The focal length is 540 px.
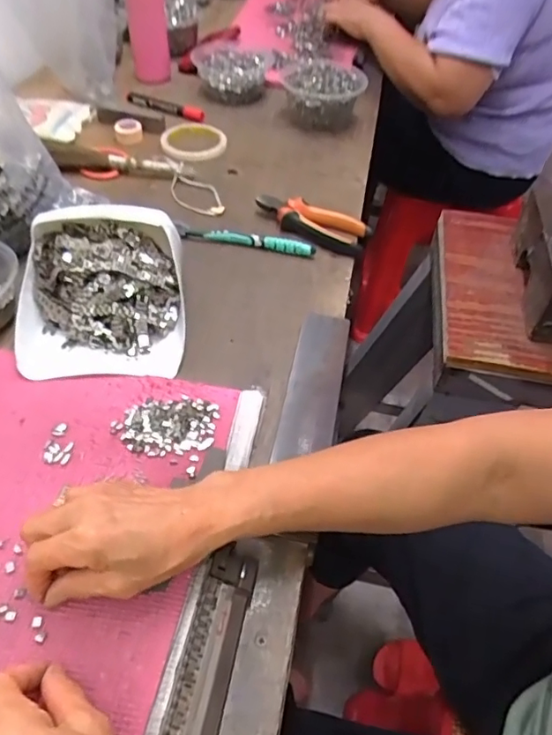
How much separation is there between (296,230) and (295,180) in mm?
152

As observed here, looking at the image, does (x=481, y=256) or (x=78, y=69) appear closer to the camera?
(x=481, y=256)

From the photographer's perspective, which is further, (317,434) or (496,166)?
(496,166)

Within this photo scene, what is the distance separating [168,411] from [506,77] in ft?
3.073

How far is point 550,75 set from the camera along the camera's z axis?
1.010 m

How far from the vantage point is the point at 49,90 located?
2.970 feet

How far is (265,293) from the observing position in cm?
59.6

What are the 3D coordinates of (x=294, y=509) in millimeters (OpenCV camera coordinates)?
(13, 95, 357)

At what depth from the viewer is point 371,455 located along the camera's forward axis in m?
0.378

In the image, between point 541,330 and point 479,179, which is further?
point 479,179

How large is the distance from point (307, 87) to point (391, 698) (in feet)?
3.353

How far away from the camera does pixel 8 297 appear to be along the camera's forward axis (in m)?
0.539

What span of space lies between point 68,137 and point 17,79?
0.651 ft

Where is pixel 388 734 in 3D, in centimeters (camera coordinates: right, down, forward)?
(11.3, 36.9, 53.9)

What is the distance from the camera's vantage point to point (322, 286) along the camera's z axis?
1.999 ft

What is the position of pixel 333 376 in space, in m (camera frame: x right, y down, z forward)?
(0.055, 0.009, 0.508)

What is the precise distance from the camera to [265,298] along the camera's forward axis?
59.0cm

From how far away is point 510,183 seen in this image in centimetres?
117.8

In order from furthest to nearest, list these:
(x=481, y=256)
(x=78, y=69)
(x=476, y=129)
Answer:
(x=476, y=129) → (x=78, y=69) → (x=481, y=256)

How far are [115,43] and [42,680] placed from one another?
94.4cm

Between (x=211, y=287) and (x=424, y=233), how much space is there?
3.885ft

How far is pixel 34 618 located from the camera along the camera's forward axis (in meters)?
0.356

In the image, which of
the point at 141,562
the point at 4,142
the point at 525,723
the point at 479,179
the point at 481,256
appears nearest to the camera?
the point at 141,562
